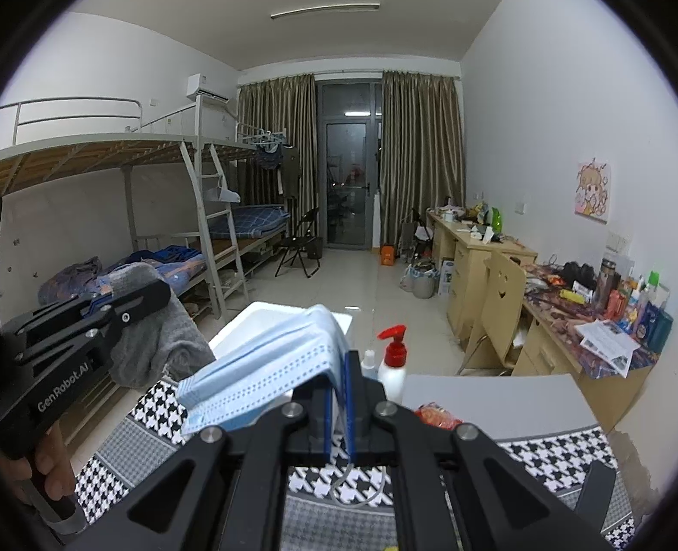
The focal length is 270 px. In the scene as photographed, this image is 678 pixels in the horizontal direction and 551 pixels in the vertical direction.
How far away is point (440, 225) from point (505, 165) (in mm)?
935

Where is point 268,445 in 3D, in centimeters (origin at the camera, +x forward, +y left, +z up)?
(5.8, 1.9, -4.5)

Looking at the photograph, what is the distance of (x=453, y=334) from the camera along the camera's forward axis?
192.5 centimetres

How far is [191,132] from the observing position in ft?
8.277

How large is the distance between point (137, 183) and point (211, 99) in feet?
5.417

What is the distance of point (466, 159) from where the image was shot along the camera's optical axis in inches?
121.35

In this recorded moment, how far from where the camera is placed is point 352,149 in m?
3.581

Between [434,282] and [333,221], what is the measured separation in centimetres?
205.1

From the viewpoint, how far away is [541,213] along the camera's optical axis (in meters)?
1.432

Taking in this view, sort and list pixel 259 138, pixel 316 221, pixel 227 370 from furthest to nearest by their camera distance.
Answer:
pixel 316 221, pixel 259 138, pixel 227 370

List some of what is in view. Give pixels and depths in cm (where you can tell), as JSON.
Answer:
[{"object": "houndstooth cloth", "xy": [553, 457]}, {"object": "light blue face mask", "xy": [268, 375], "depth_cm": 9.6}, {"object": "red packet", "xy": [436, 416], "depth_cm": 36.0}, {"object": "white box", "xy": [268, 319]}]

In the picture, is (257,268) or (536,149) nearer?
(536,149)

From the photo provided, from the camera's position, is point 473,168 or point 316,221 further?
point 316,221

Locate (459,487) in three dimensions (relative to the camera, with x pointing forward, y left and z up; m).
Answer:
(0.048, -0.033, -0.057)

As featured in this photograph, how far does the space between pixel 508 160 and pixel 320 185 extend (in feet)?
8.644

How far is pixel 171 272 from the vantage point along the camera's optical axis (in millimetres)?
1488

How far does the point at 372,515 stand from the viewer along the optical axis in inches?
8.97

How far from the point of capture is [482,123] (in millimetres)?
2379
